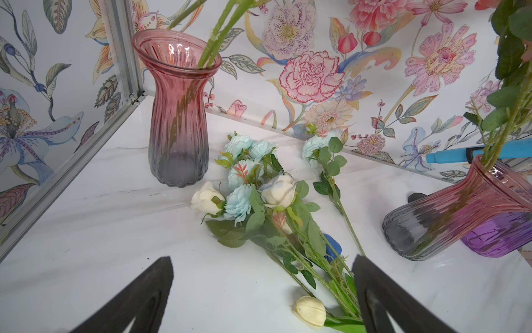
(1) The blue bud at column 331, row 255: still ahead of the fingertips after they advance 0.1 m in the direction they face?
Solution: Yes
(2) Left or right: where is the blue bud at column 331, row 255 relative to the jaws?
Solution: Right
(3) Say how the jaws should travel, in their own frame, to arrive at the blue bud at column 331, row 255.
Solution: Right by 0.115 m; down by 0.186 m; forward by 0.152 m
